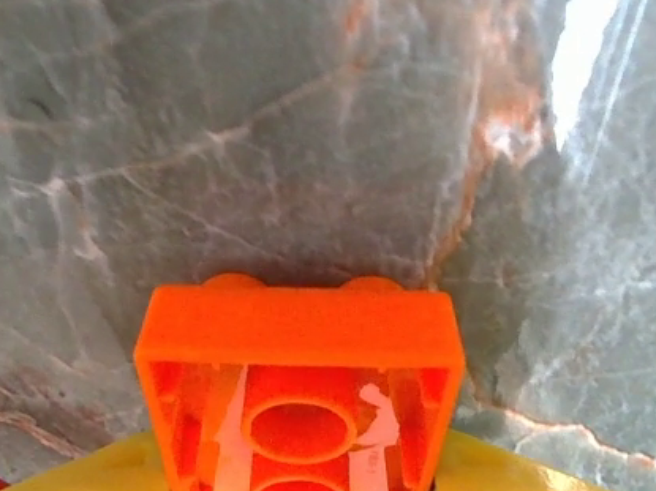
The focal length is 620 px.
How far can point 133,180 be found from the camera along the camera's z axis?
2.47 inches

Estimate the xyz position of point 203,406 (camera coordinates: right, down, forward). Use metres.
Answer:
(-0.014, 0.018, 0.068)

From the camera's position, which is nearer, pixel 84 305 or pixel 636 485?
pixel 84 305

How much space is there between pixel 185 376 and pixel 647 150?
52 mm

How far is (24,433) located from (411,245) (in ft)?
0.22

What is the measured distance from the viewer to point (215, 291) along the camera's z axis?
0.202 ft

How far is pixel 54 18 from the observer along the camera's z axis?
0.05 m

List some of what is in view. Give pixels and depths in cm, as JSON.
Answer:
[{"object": "orange brick", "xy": [297, 357], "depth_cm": 5.7}]

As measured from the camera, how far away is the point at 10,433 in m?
0.09

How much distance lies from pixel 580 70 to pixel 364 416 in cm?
4.1

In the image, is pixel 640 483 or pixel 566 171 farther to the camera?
pixel 640 483

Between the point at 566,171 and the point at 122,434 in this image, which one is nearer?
the point at 566,171

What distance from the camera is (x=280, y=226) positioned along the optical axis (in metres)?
0.07

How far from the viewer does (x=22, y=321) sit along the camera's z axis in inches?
3.00

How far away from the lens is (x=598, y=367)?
83mm

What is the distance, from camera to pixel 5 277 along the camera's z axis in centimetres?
7.1

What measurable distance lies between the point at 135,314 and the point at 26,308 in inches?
0.53

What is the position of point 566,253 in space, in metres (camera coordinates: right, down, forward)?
(0.027, 0.001, 0.070)
